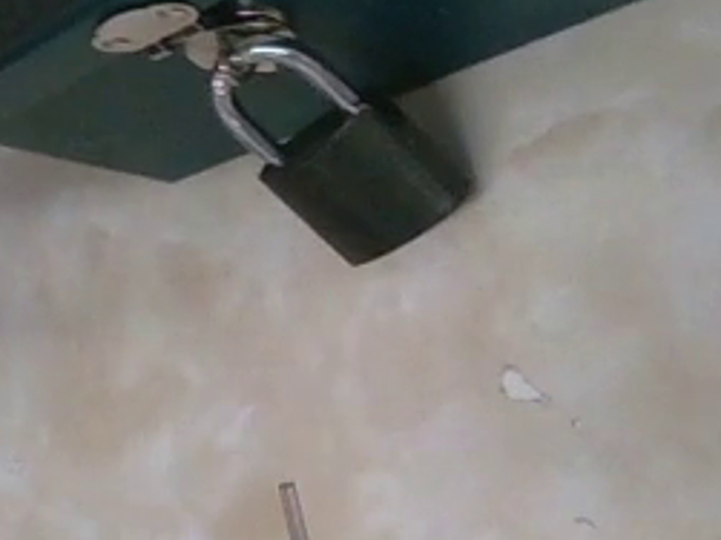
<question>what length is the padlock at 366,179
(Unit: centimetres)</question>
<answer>4.9 cm.</answer>
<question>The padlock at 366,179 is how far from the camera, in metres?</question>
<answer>That's 0.213 m.</answer>
